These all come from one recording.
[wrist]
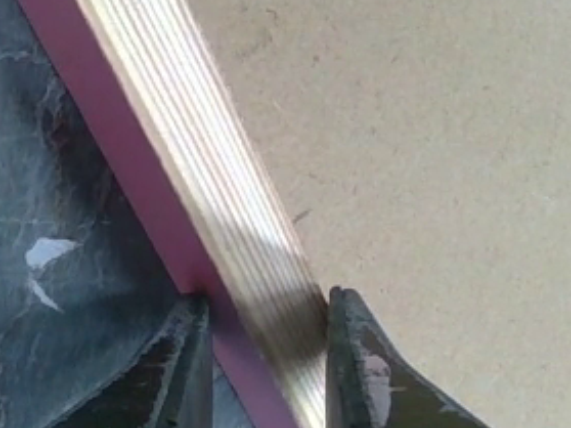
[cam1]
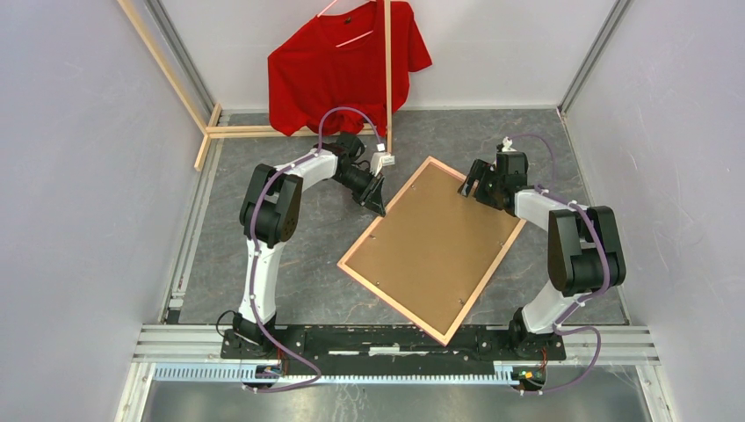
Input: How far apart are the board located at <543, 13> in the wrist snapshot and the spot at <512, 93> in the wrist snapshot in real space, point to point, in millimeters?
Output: Roughly 19 mm in a straight line.
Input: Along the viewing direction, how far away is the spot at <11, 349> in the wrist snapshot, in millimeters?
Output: About 137 mm.
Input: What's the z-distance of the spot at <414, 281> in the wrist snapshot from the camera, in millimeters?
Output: Approximately 183 mm.
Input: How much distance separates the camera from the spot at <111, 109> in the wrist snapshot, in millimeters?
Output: Estimated at 126 mm.
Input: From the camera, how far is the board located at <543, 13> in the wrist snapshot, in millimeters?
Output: That's 193 mm.
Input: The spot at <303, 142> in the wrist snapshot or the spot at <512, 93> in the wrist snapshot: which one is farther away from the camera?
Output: The spot at <512, 93> in the wrist snapshot.
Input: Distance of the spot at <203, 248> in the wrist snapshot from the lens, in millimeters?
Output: 133 mm, roughly.
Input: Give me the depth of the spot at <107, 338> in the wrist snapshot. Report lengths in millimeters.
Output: I'd say 147 mm.
